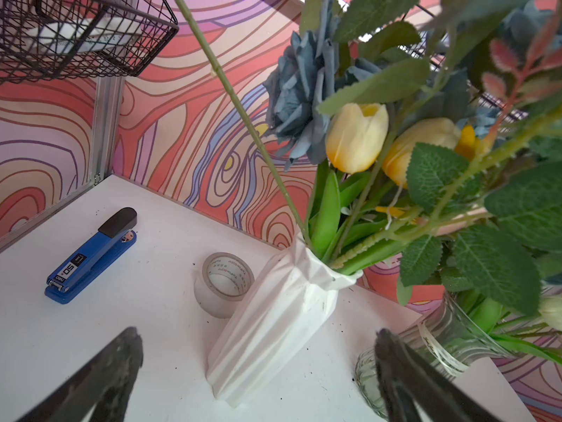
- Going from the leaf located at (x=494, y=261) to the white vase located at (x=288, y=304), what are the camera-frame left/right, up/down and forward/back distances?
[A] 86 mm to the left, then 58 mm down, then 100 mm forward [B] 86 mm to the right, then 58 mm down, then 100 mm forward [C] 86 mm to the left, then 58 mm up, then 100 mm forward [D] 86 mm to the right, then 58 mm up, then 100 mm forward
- [A] 86 mm to the left, then 58 mm down, then 100 mm forward
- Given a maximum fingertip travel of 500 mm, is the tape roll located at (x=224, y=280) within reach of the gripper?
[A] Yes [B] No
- [A] Yes
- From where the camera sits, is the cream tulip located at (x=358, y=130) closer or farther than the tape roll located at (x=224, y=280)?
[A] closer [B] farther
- [A] closer
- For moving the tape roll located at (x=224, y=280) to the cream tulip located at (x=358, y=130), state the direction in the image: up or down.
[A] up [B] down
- [A] up
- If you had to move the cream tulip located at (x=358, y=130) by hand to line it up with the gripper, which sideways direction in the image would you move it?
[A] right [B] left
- [B] left
